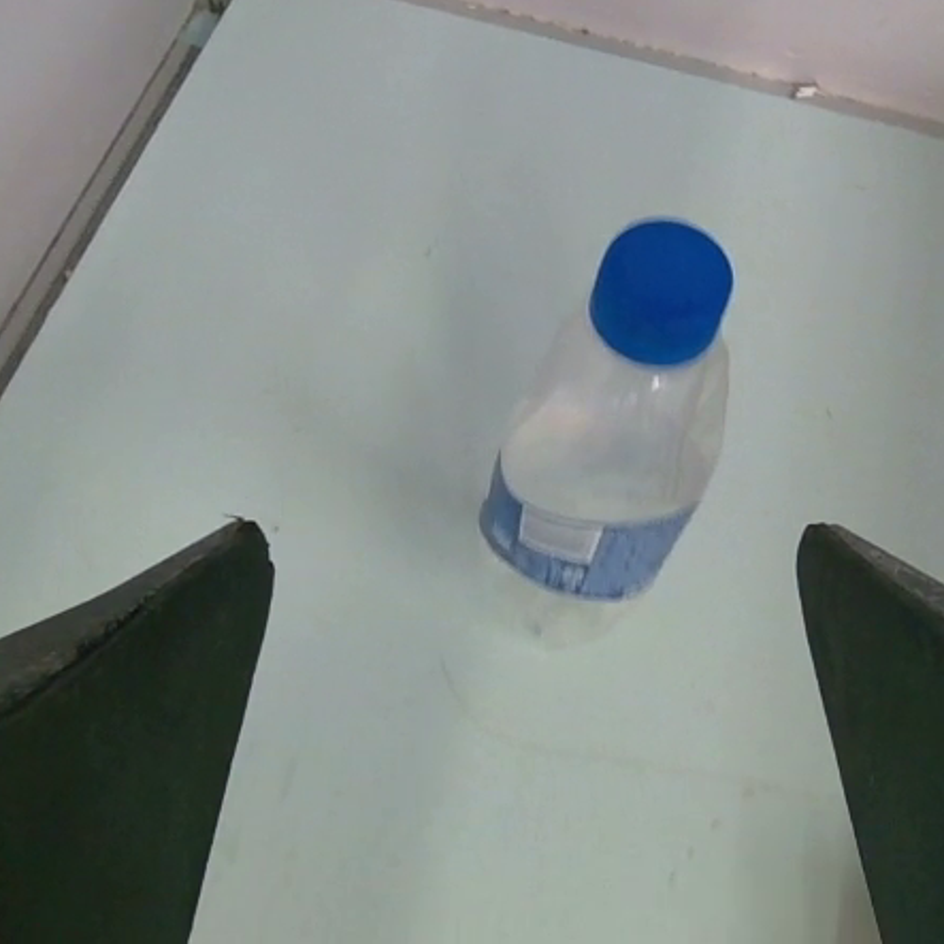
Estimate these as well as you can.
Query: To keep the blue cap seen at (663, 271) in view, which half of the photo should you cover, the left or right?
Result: left
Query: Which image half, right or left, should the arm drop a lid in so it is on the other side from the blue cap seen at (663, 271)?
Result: left
